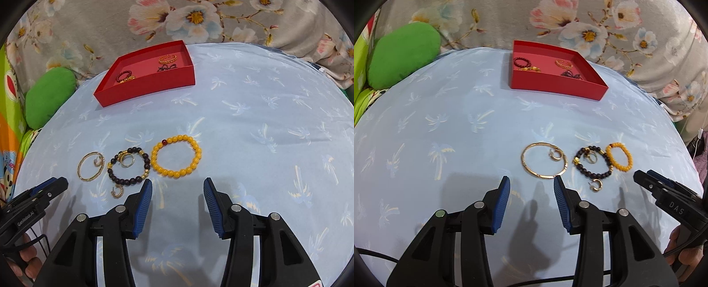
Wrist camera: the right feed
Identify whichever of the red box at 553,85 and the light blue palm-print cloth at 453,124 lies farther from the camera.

The red box

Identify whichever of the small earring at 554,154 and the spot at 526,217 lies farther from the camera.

The small earring at 554,154

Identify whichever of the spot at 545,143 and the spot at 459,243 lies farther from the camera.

The spot at 545,143

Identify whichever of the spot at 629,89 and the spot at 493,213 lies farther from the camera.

The spot at 629,89

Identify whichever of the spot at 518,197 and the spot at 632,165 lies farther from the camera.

The spot at 632,165

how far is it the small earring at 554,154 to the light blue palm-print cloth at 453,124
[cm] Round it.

Approx. 16 cm

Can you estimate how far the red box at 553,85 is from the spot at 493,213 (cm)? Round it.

Approx. 28 cm

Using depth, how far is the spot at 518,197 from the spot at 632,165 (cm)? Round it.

Approx. 21 cm

